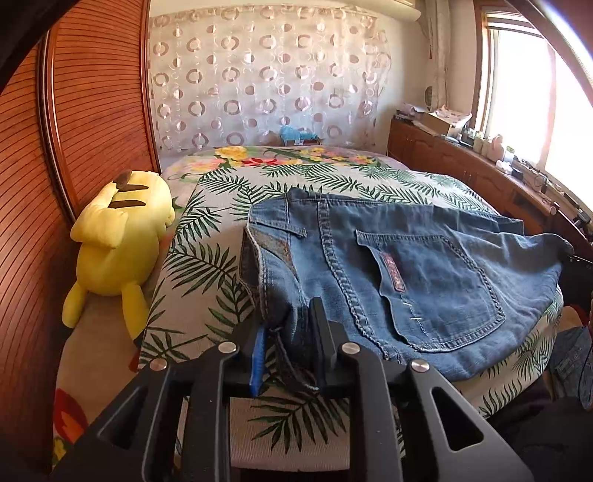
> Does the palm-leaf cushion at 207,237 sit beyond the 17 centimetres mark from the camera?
yes
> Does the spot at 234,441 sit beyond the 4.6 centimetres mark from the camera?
yes
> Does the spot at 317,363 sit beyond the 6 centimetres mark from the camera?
yes
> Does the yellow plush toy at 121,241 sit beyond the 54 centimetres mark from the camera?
no
